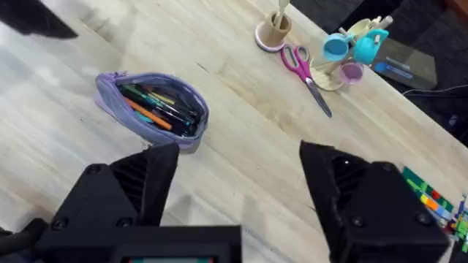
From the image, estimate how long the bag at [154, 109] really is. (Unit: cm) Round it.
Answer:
21 centimetres
